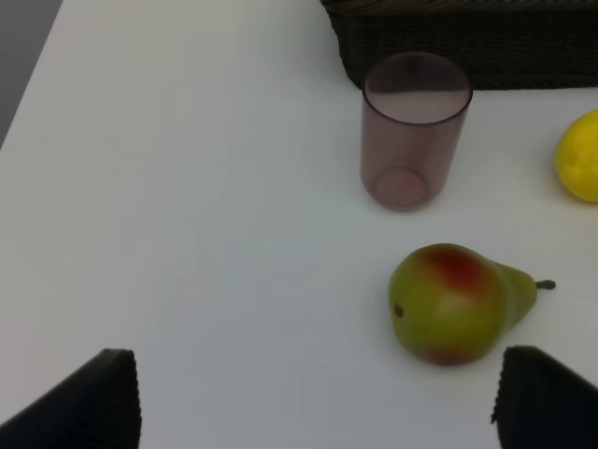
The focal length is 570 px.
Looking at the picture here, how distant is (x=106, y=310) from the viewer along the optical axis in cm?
33.8

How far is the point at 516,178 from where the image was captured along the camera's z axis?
384mm

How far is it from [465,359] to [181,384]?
151 mm

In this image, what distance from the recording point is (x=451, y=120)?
0.973 ft

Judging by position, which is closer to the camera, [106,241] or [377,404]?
[377,404]

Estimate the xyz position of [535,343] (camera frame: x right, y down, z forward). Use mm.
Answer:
(133, 69, 321)

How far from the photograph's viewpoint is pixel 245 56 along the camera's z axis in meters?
0.458

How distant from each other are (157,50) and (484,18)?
0.830ft

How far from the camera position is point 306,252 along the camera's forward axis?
35.7 cm

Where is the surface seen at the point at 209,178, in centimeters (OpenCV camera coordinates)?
(-6.1, -3.0, 39.1)

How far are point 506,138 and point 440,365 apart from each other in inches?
7.39

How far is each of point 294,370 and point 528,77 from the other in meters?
0.268

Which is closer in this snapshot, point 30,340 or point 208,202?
point 30,340

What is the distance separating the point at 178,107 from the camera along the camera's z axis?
1.407 ft

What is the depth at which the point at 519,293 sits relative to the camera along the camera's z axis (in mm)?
304

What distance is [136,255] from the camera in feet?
1.176

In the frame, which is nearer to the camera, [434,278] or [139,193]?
[434,278]

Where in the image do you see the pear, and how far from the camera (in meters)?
[455, 305], 0.275 meters
